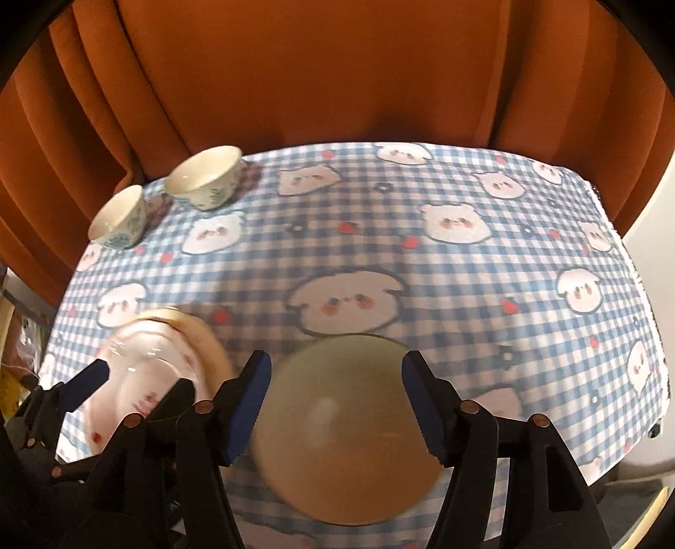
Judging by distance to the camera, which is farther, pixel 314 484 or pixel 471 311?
pixel 471 311

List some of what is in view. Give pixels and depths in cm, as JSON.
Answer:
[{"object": "olive-brown plate", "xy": [346, 427], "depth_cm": 14.9}]

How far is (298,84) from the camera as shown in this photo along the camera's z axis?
0.323 metres

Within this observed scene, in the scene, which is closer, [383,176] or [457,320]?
[457,320]

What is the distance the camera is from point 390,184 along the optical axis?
362mm

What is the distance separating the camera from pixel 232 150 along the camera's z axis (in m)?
0.335

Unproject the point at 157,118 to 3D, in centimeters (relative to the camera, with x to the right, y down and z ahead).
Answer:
(-32.8, -31.6, 31.4)

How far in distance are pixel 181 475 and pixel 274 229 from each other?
12.20 inches

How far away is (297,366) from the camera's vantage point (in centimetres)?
15.6

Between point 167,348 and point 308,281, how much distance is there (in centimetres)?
16.3

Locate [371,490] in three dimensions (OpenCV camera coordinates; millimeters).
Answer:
(21, 121, 121)

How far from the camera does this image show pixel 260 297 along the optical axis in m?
0.273

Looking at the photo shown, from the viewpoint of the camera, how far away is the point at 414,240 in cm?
30.2

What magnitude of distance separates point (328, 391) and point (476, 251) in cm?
25.0

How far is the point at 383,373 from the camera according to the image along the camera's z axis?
0.159m

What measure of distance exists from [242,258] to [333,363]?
20.2cm

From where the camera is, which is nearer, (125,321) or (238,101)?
(125,321)

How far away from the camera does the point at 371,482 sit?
12.5 cm
